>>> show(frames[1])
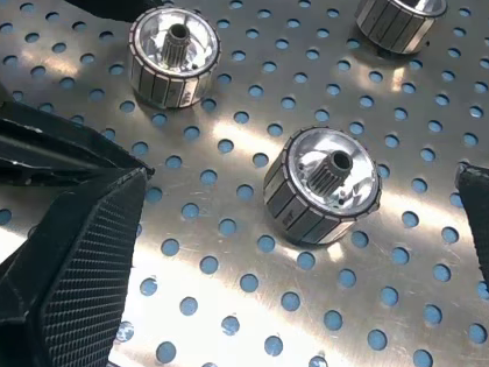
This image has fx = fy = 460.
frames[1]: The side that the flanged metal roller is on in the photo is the right.
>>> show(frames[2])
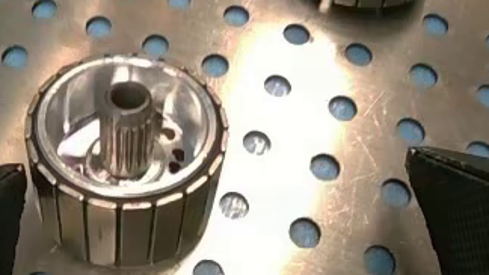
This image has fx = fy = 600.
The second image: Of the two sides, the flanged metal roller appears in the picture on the left.
